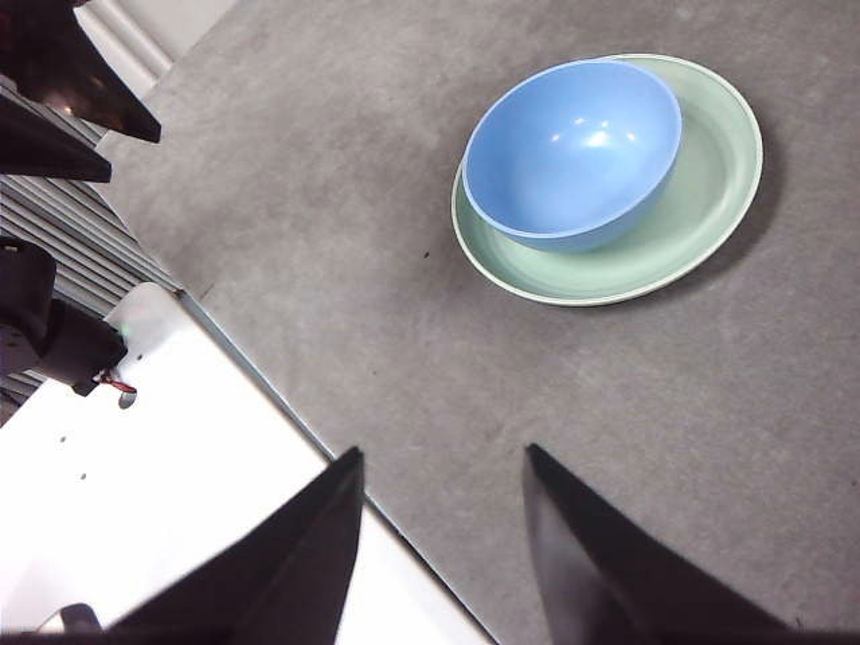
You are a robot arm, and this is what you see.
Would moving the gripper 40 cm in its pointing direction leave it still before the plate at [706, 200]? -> No
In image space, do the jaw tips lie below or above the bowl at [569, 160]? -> Below
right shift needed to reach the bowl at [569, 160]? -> Yes
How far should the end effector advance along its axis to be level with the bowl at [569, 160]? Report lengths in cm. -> 33.5 cm
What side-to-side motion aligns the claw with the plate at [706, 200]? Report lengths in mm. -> Right: 166 mm
